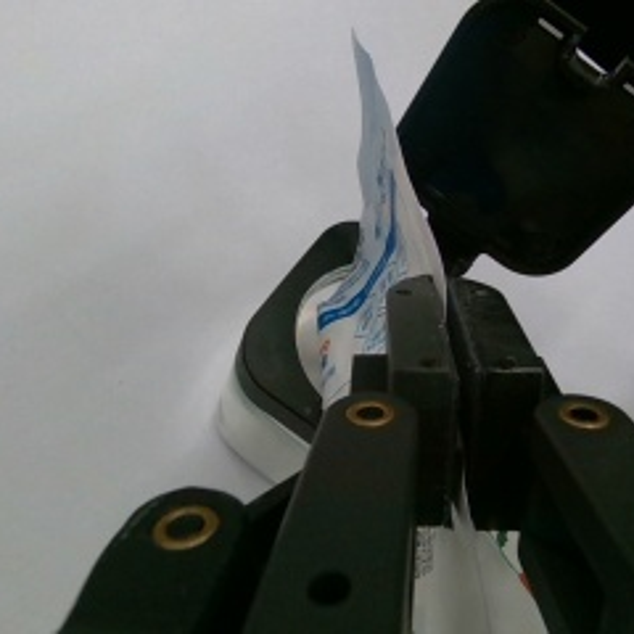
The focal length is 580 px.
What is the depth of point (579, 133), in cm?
16.5
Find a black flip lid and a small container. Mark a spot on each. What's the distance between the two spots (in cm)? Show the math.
Black flip lid: at (542, 130), depth ≈ 16.9 cm
Small container: at (278, 357), depth ≈ 16.6 cm
Difference in the image plane ≈ 10.2 cm
Depth difference = 16.9 - 16.6 = 0.3 cm
Total distance = sqrt(difference in the image plane^2 + depth difference^2) = sqrt(10.2^2 + 0.3^2) = 10.2 cm
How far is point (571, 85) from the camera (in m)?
0.159
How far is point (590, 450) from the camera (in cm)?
6.8
